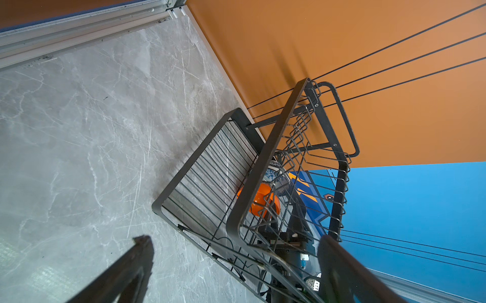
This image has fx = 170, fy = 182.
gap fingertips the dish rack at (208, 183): 33.1 cm
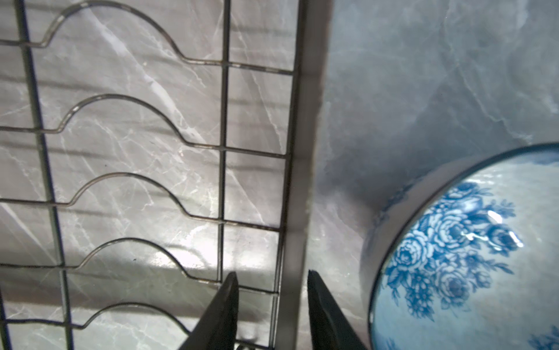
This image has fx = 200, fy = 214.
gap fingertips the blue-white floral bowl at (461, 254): 12.5 cm
